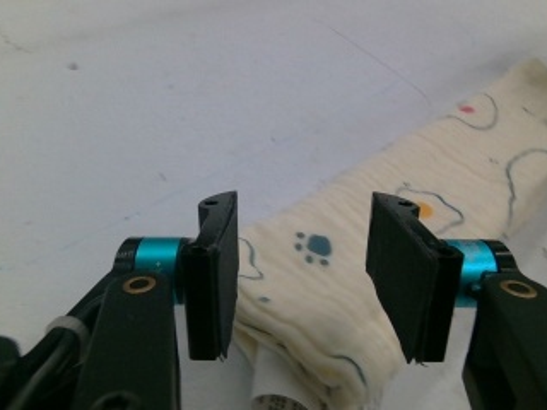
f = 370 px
Which is closer to where the photo was taken from, the spot at (x=308, y=58) or the spot at (x=132, y=96)?
Answer:
spot at (x=132, y=96)
Is it the spot at (x=351, y=345) or the spot at (x=17, y=118) that's closer to the camera?
Answer:
spot at (x=351, y=345)
I'd like the distance from the camera to the spot at (x=194, y=224). Report lengths in inches. Leave out the unit.
Answer:
6.6
Which of the spot at (x=327, y=251) and the spot at (x=240, y=111) is at the greater distance from the camera?
Answer:
spot at (x=240, y=111)
